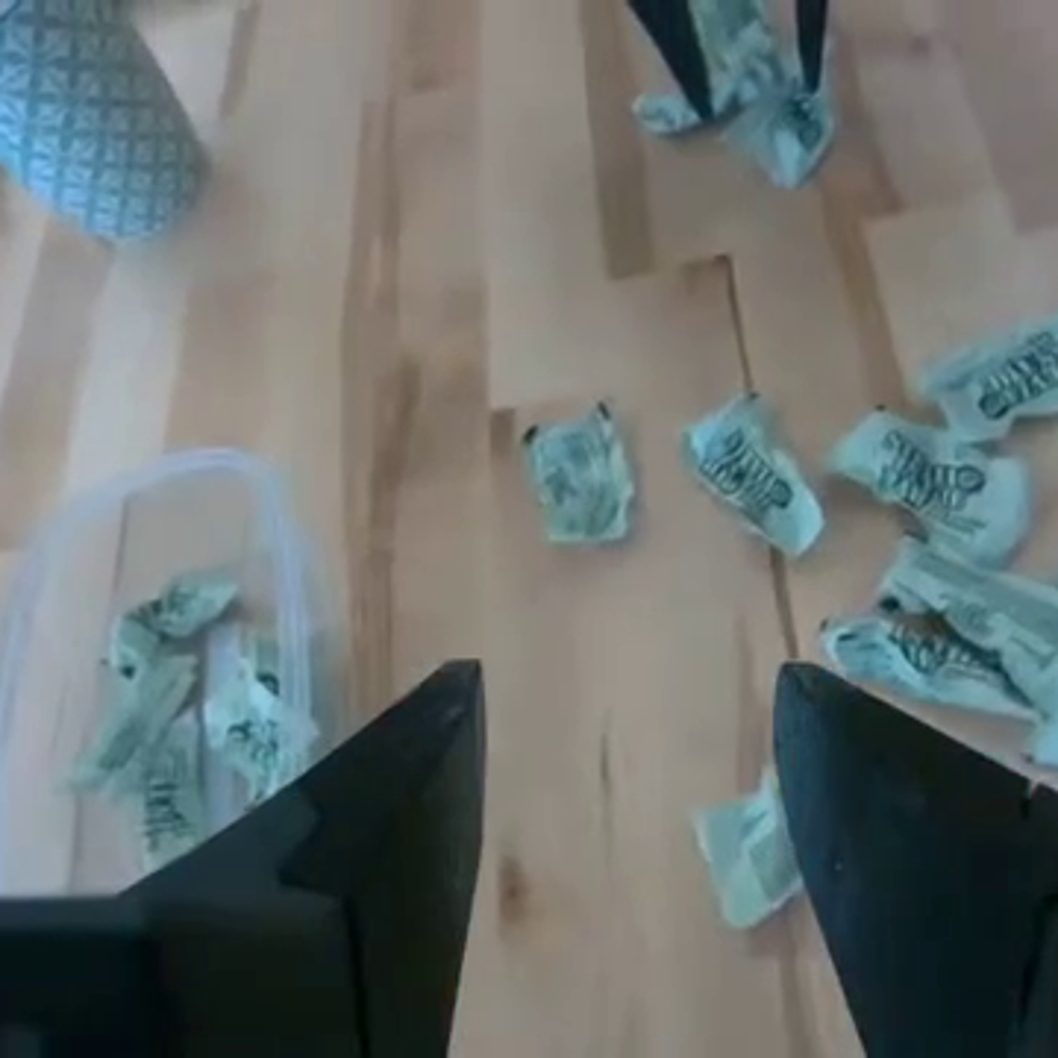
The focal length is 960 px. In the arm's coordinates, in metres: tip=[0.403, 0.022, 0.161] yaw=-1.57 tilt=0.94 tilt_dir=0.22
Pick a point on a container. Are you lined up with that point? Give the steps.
Container: at (189, 515)
Where the gripper would land if lowered vertically: (762, 922)
Gap right in the picture ≈ -0.185 m
Gap up in the picture ≈ 0.146 m
Picture right, in the arm's axes = (cos(yaw), sin(yaw)) = (cos(-1.57), sin(-1.57)) = (0.001, -1.000)
Picture up, in the arm's axes = (-sin(yaw), cos(yaw)) = (1.000, 0.001)
Move = gap right × picture right + gap up × picture up = -0.185 × (0.001, -1.000) + 0.146 × (1.000, 0.001) = (0.146, 0.185) m
New position = tip + move = (0.403, 0.022) + (0.146, 0.185) = (0.549, 0.207) m
Distance to move = √(0.146² + 0.185²) = 0.236 m
Lined up (within 0.02 m)? 0.236 ≥ 0.02, so no
